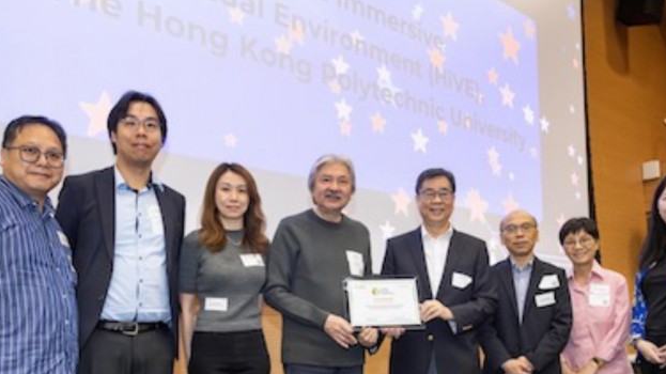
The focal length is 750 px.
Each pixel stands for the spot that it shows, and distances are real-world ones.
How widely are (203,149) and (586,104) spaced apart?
12.5 feet

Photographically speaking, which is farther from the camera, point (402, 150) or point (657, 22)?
point (657, 22)

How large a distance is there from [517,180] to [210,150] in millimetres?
2298

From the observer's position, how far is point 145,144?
220 centimetres

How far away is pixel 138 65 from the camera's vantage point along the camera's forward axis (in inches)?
113

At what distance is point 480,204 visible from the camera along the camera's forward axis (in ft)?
14.2

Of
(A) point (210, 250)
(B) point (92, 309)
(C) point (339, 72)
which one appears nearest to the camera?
(B) point (92, 309)

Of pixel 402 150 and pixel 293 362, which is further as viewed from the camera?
pixel 402 150

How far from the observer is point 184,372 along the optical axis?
125 inches

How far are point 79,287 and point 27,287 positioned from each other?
0.31 m

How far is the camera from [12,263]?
1.73m

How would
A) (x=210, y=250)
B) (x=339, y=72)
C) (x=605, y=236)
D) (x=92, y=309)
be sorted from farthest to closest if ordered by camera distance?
(x=605, y=236) > (x=339, y=72) > (x=210, y=250) > (x=92, y=309)

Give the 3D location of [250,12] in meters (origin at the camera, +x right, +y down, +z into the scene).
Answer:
(-0.36, -0.77, 3.31)

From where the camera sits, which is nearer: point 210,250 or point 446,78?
point 210,250

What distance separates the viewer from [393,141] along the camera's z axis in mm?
3894

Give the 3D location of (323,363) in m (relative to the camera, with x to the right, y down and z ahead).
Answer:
(-0.03, 0.59, 2.48)

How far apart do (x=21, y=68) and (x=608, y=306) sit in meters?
2.47

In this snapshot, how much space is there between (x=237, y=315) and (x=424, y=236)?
857 millimetres

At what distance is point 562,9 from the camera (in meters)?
5.55

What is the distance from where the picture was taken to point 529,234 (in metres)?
3.00

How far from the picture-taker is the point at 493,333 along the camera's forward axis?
9.58 feet

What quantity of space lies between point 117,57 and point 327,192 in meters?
0.97

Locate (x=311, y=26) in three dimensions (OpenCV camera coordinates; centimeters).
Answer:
(-10, -77, 357)
